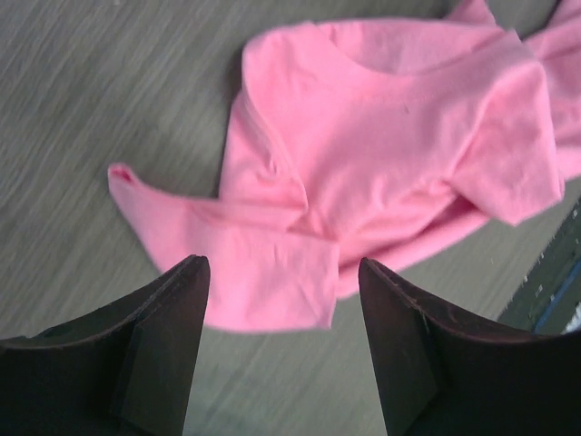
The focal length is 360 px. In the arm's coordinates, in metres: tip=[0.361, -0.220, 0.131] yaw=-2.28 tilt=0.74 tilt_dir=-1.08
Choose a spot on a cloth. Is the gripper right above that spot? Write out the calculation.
Cloth: pixel (386, 135)
Spot straight below the gripper: (234, 216)
Gap right in the picture: about 0.104 m
Gap up in the picture: about 0.057 m
Picture right, in the arm's axes = (cos(yaw), sin(yaw)) = (cos(-2.28), sin(-2.28)) = (-0.651, -0.759)
Picture up, in the arm's axes = (-sin(yaw), cos(yaw)) = (0.759, -0.651)
Move = gap right * picture right + gap up * picture up = 0.104 * (-0.651, -0.759) + 0.057 * (0.759, -0.651) = (-0.024, -0.116) m
Target = tip + move = (0.361, -0.220) + (-0.024, -0.116) = (0.337, -0.336) m
Distance to move = sqrt((-0.024)^2 + (-0.116)^2) = 0.118 m
Lined up (within 0.02 m)? 0.118 >= 0.02, so no
